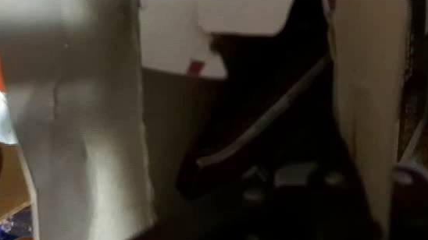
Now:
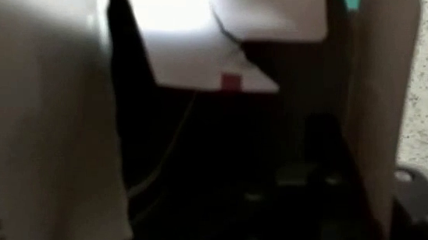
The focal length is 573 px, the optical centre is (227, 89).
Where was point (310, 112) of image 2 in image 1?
moved
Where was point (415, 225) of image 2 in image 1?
on the gripper
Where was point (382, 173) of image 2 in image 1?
on the gripper
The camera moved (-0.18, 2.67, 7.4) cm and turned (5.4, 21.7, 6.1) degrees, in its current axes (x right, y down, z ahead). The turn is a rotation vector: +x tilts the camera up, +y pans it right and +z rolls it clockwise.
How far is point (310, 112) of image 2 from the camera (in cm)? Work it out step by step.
Same point in image 1: it moved, so can't triangulate
Depth by eye ≈ 16.8 cm
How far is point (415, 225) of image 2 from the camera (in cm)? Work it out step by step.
Same point in image 1: it moves with the camera, so can't triangulate
Depth by eye ≈ 10.7 cm
